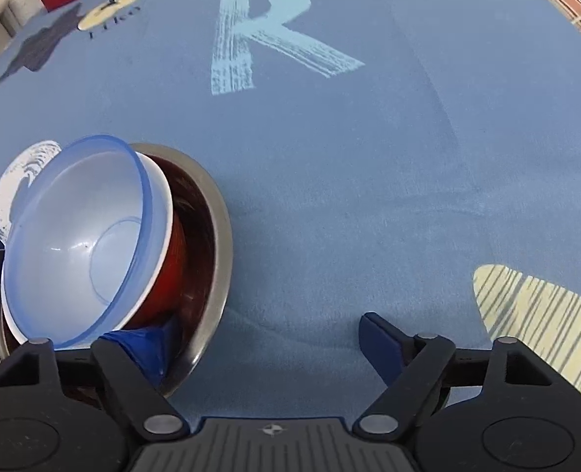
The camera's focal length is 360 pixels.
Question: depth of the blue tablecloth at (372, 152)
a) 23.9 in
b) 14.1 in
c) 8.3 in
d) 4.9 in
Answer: c

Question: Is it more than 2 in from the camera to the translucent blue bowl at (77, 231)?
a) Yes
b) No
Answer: a

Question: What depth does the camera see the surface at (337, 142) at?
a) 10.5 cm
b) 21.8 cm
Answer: b

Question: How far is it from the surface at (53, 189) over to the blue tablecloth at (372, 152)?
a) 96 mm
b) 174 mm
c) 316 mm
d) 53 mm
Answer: b

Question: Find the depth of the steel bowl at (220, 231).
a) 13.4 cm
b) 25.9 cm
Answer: a

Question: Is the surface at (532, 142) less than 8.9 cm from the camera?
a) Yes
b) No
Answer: b

